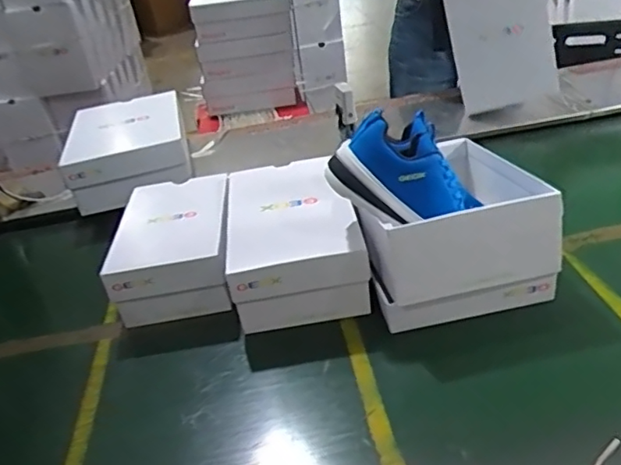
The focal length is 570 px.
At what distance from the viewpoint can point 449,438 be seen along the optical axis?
2.027 ft

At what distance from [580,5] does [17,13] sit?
1.691 metres

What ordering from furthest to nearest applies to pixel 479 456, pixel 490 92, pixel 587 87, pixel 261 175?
pixel 587 87
pixel 490 92
pixel 261 175
pixel 479 456

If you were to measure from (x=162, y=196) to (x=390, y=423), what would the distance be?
538 mm

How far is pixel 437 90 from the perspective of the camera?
143.4 cm

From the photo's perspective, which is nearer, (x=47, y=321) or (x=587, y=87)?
(x=47, y=321)

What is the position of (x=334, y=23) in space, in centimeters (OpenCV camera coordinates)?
(9.4, -82.4, 224.0)

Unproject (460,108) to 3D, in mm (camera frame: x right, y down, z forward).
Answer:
(341, -281, 1295)

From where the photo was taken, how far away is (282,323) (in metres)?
0.789

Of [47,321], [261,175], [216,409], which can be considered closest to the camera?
[216,409]

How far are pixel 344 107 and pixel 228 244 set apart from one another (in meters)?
0.532

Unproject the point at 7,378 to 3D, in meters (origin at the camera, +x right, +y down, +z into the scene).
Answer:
(-0.456, 0.220, 0.858)

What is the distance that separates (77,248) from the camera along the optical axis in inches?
42.65

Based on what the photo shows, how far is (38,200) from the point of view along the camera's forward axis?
115.5cm

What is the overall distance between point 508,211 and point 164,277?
1.527 ft

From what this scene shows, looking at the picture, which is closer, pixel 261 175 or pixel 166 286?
pixel 166 286

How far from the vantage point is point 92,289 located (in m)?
1.097

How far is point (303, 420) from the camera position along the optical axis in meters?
0.657

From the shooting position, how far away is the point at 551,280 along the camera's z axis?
751 mm

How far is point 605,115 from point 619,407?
0.804 metres

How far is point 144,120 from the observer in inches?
45.93

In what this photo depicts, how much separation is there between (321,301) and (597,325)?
0.354m

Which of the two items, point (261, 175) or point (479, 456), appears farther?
point (261, 175)
